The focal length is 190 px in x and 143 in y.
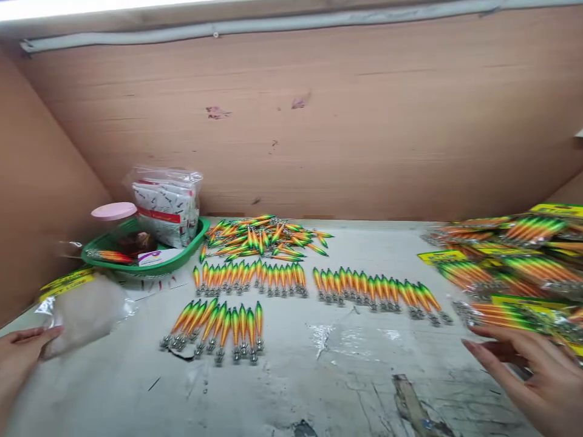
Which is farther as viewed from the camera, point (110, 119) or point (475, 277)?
point (475, 277)

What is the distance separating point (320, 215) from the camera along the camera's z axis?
61.6cm

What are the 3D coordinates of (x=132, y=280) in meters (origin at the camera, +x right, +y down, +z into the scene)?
(-0.387, 0.200, 0.399)

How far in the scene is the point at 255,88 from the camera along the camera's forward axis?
1.164 feet

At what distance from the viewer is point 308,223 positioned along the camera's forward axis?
0.63 metres

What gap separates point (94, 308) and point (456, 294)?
2.467 feet

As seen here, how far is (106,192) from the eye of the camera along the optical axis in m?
0.51

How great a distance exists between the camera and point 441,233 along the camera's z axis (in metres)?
0.62

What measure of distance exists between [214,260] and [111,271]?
0.863 ft

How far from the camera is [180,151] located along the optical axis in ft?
1.39

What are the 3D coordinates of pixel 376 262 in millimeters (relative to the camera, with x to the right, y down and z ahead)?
(209, 150, 538)

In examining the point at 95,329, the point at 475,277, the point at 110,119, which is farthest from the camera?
the point at 475,277

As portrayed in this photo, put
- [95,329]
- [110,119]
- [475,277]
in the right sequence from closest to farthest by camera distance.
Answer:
[95,329], [110,119], [475,277]

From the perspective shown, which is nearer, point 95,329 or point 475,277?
point 95,329

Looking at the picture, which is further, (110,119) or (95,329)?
(110,119)

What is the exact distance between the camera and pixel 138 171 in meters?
0.44

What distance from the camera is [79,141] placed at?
376 millimetres

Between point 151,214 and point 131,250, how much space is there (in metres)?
0.15

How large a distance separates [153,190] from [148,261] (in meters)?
0.24

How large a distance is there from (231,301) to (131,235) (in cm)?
35.6

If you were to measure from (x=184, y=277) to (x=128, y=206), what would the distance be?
0.26 m

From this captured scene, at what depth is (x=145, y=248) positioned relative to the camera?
0.46 meters

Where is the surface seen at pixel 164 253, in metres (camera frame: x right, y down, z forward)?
(-0.347, 0.128, 0.467)
